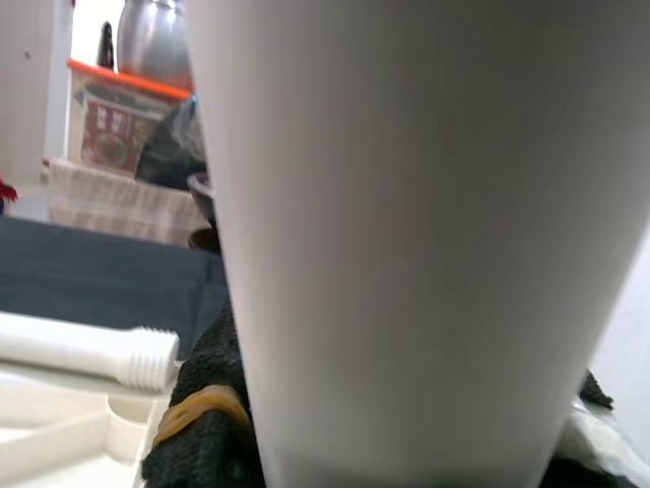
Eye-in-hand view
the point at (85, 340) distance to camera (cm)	31.6
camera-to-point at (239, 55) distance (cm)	4.6
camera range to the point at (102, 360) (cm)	31.0
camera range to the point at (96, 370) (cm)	31.0
